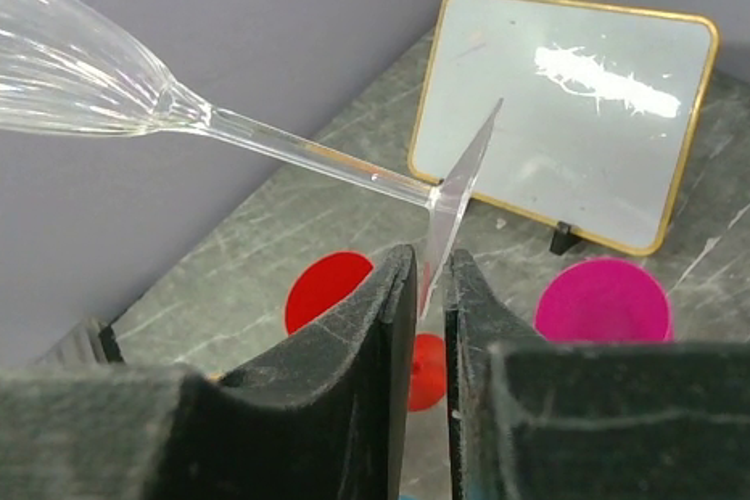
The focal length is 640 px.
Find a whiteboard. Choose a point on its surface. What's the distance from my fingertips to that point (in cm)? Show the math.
Where the fingertips would meet: at (441, 253), depth ≈ 14.9 cm
Whiteboard: at (601, 82), depth ≈ 58.1 cm
Ahead = object depth - fingertip depth = 58.1 - 14.9 = 43.2 cm
Right of the fingertips ≈ 13.7 cm
Down from the fingertips ≈ -10.8 cm
Straight-line distance = √(ahead² + right² + down²) = √(43.2² + 13.7² + (-10.8)²) = 46.6 cm
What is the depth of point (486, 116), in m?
0.655
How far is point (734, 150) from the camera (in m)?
0.603
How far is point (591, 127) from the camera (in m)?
0.586
